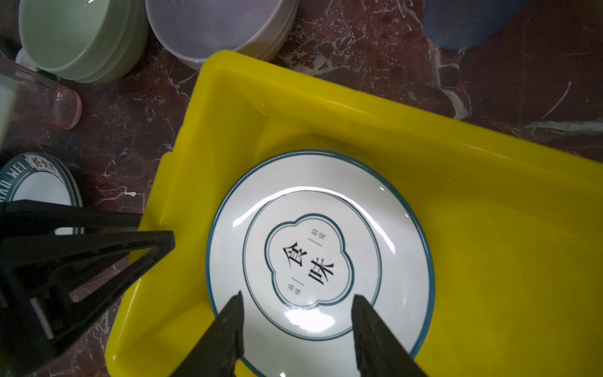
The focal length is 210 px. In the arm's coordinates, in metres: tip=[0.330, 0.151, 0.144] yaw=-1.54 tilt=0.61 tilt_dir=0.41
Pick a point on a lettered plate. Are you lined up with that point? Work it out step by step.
Lettered plate: pixel (317, 236)
Going straight down, the gripper lands at: (322, 254)
Error right in the image ≈ -0.005 m
Error up in the image ≈ 0.015 m
Image right, in the arm's axes = (cos(yaw), sin(yaw)) = (cos(-1.54), sin(-1.54)) = (0.031, -1.000)
Image up, in the arm's axes = (-sin(yaw), cos(yaw)) = (1.000, 0.031)
Move = error right · image right + error up · image up = -0.005 · (0.031, -1.000) + 0.015 · (1.000, 0.031) = (0.015, 0.005) m
New position = tip + move = (0.330, 0.151) + (0.015, 0.005) = (0.345, 0.156) m
Distance to move = √(0.015² + 0.005²) = 0.016 m
Lined up (within 0.02 m)? 0.016 < 0.02, so yes
